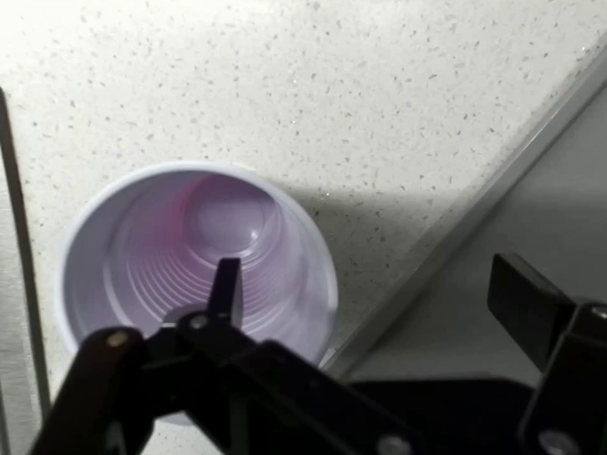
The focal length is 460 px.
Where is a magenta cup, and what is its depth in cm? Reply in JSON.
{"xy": [189, 213], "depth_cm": 26.1}
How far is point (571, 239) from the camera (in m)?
0.267
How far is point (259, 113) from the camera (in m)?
0.252
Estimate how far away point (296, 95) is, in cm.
25.0
